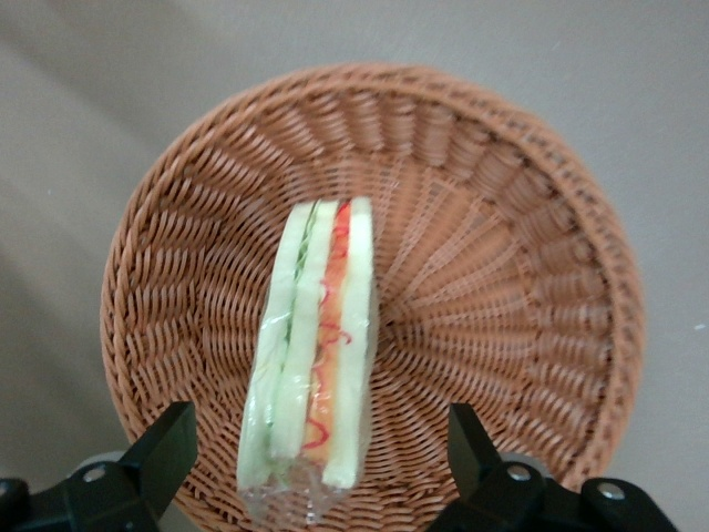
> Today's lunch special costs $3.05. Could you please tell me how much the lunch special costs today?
$3.05
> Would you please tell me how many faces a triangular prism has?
A triangular prism has five faces.
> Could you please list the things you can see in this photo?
Wrapped sandwich, wicker basket, black gripper fingers
> How far away from the viewer does the spot at pixel (613, 154) sit? [metres] Leave out the unit.
0.257
> Determine whether the sandwich at (316, 345) is located at a distance greater than 0.4 m from the camera.
No.
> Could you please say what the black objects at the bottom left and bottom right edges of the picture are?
Gripper fingers
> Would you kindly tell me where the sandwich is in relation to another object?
The sandwich is in the round wicker basket.
